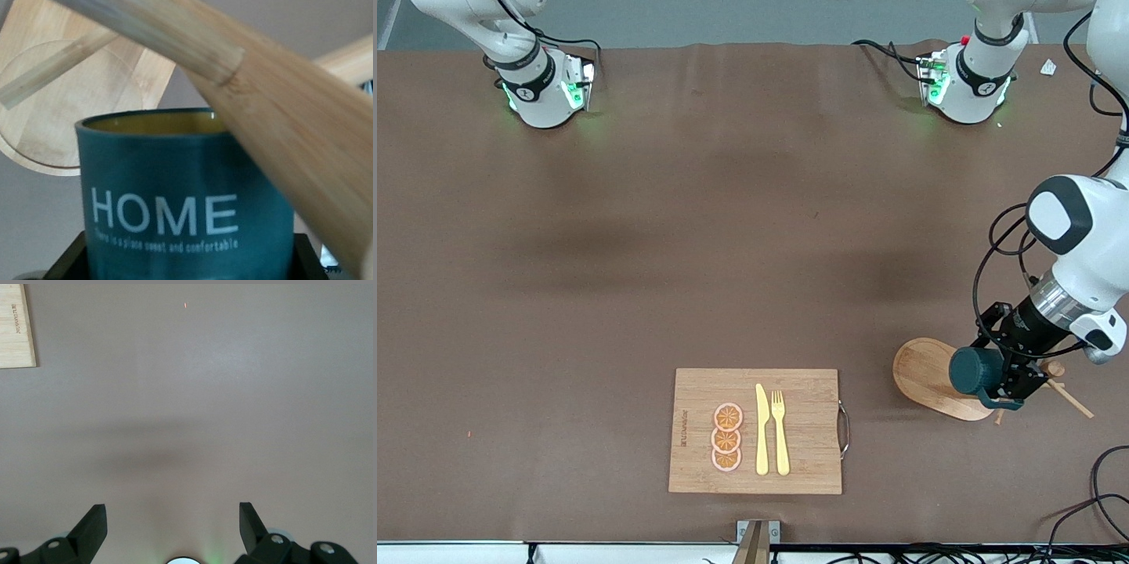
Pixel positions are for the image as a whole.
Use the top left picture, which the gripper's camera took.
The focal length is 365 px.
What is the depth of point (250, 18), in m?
0.34
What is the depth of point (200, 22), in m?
0.07
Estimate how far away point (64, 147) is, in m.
0.32
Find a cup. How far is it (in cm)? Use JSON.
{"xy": [168, 173], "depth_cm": 9.6}
